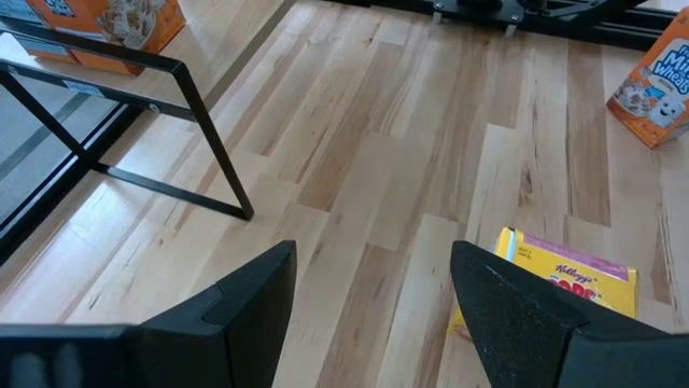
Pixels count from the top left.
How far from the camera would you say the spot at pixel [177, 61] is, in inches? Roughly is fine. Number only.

8

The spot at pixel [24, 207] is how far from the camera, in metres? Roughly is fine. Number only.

0.35

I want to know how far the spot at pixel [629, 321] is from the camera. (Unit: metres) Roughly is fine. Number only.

0.06

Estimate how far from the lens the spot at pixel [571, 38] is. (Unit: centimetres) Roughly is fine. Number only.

50

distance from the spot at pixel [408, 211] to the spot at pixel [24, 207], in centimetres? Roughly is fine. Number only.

39

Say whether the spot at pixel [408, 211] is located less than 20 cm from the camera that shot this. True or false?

False.

